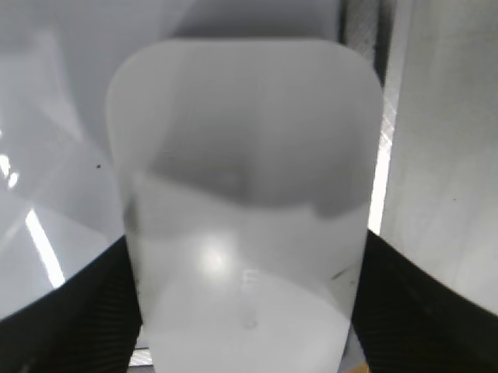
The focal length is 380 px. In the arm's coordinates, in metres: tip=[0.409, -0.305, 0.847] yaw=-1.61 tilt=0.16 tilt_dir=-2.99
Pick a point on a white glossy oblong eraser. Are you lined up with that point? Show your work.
White glossy oblong eraser: pixel (244, 210)
Spot straight below the gripper: (247, 252)
Gap right in the picture ≈ -0.002 m
Gap up in the picture ≈ 0.029 m
Picture right, in the arm's axes = (cos(yaw), sin(yaw)) = (cos(-1.61), sin(-1.61)) = (-0.039, -0.999)
Picture up, in the arm's axes = (-sin(yaw), cos(yaw)) = (0.999, -0.039)
Move = gap right · picture right + gap up · picture up = -0.002 · (-0.039, -0.999) + 0.029 · (0.999, -0.039) = (0.029, 0.001) m
New position = tip + move = (0.409, -0.305) + (0.029, 0.001) = (0.438, -0.304) m
Distance to move = √(0.029² + 0.001²) = 0.029 m
Lined up (within 0.02 m)? 0.029 ≥ 0.02, so no
